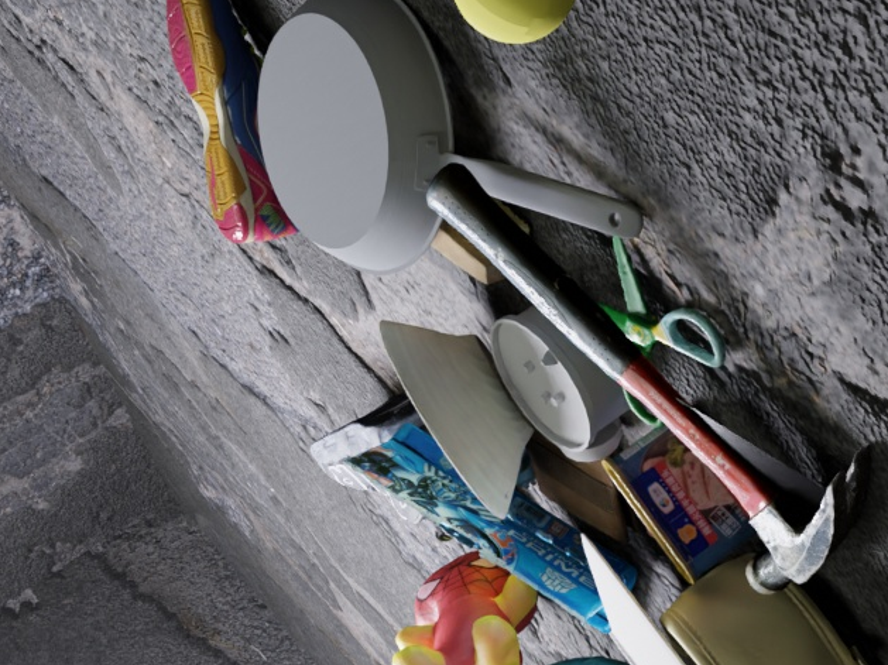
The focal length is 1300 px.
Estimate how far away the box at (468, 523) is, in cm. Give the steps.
Edges: (342, 458), (610, 630)
Physical span across the view ≈ 26.9 cm
Apparent span = √((610 - 342)² + (630 - 458)²) = 318 px
Depth = focal length × physical span / apparent span = 1300 × 26.9 / 318 = 110.0 cm
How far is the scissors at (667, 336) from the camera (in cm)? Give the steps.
Edges: (611, 238), (726, 354)
Physical span across the view ≈ 10.0 cm
Apparent span = √((726 - 611)² + (354 - 238)²) = 163 px
Depth = focal length × physical span / apparent span = 1300 × 10.0 / 163 = 79.8 cm
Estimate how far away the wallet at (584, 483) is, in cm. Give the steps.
Edges: (528, 444), (628, 531)
Physical span across the view ≈ 10.5 cm
Apparent span = √((628 - 528)² + (531 - 444)²) = 133 px
Depth = focal length × physical span / apparent span = 1300 × 10.5 / 133 = 102.6 cm
